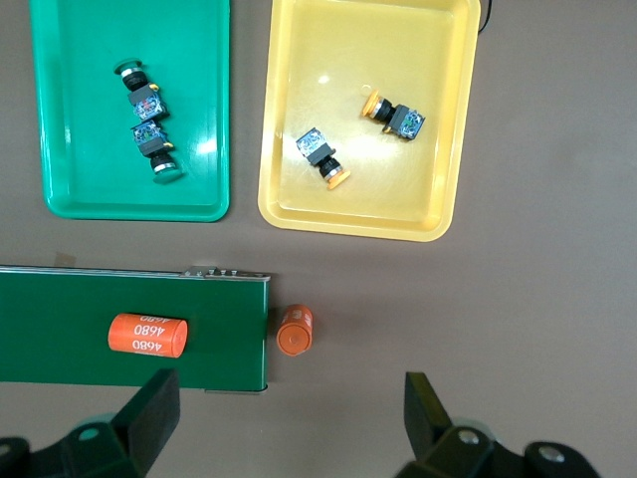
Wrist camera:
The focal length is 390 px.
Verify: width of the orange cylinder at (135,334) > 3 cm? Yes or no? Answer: Yes
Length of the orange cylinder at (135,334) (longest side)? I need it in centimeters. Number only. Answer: 9.4
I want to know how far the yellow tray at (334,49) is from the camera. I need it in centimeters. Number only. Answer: 51.9
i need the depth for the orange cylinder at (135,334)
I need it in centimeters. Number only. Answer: 47.5
